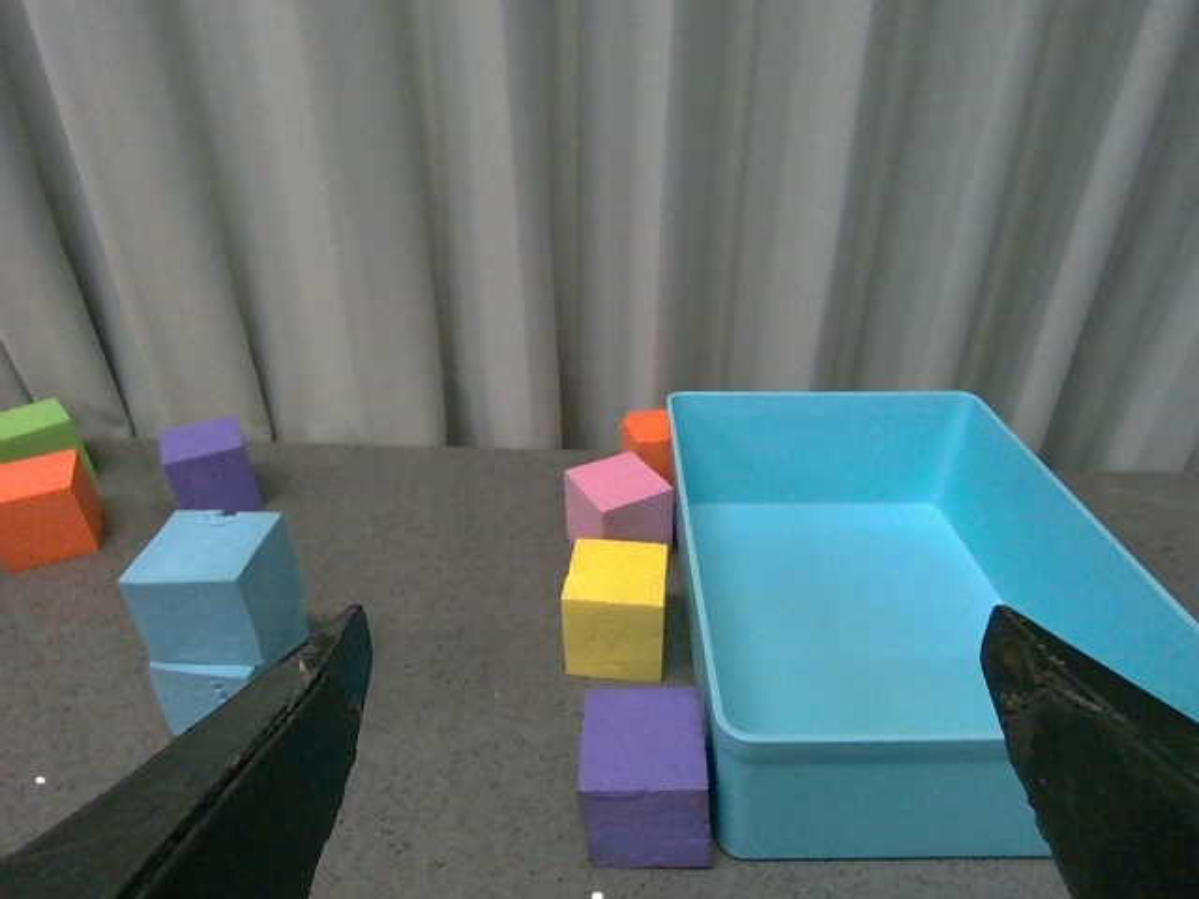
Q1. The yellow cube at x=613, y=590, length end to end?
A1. around 82 millimeters

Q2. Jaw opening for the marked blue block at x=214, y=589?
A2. Somewhere near 94 millimeters.

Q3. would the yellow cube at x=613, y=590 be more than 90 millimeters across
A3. No.

